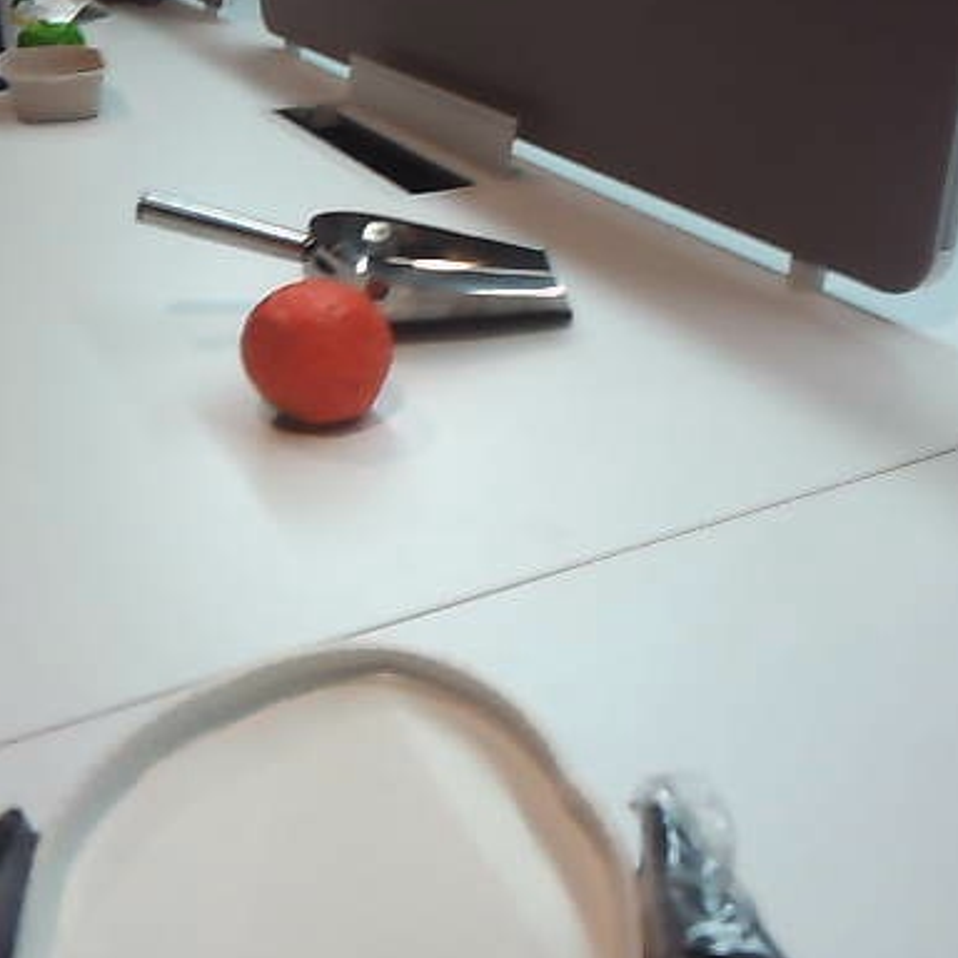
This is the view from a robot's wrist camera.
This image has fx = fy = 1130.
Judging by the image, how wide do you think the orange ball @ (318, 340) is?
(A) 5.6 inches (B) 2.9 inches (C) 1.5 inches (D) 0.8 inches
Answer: B
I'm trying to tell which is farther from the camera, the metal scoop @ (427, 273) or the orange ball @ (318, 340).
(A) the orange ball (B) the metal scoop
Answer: B
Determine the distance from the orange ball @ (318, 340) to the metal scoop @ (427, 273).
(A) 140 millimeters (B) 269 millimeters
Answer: A
